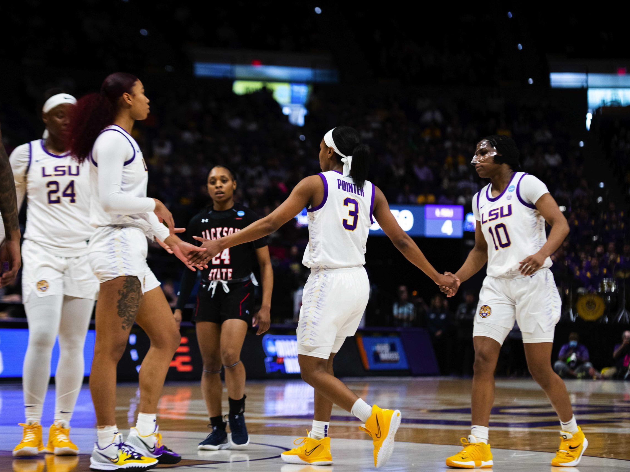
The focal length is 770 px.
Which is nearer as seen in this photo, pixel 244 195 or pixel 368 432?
pixel 368 432

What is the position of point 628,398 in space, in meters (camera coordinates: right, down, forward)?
(4.59, 2.38, 11.32)

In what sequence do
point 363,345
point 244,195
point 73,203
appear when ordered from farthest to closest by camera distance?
point 244,195, point 363,345, point 73,203

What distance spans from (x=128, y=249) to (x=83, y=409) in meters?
4.65

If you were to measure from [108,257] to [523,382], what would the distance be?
1329cm

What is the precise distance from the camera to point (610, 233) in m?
19.8

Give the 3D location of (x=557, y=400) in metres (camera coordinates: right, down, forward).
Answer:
(1.65, 1.12, 5.25)

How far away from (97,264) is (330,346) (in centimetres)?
151

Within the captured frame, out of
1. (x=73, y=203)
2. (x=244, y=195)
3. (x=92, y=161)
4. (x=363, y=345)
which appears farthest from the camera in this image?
(x=244, y=195)

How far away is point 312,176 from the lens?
501 centimetres

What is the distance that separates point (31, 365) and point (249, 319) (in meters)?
1.66

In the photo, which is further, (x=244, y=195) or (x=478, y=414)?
(x=244, y=195)

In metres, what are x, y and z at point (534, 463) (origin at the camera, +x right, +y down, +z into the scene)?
(1.44, 1.50, 5.07)

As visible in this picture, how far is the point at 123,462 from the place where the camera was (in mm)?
4289

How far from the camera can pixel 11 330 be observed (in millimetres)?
11708

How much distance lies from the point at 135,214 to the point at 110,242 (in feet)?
0.74

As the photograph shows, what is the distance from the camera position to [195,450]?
218 inches

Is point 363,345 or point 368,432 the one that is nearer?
point 368,432

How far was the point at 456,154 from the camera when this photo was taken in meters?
24.7

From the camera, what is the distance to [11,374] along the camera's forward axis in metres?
11.9

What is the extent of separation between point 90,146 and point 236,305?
1.94 meters

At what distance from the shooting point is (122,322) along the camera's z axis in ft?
14.4

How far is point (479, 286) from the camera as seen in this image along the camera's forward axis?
2257 cm
